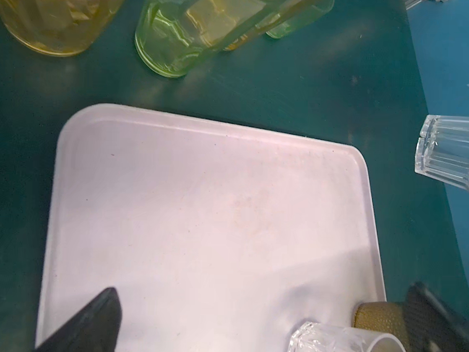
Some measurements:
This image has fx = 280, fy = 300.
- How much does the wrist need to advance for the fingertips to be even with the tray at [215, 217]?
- The tray at [215, 217] is 0.141 m ahead.
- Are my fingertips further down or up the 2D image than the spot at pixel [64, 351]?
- The fingertips are further up in the 2D image.
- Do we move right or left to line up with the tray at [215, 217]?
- Left.
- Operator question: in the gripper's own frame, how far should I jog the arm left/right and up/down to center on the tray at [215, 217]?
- It's 0.040 m to the left and 0.094 m down.
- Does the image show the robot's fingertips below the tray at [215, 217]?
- Yes.
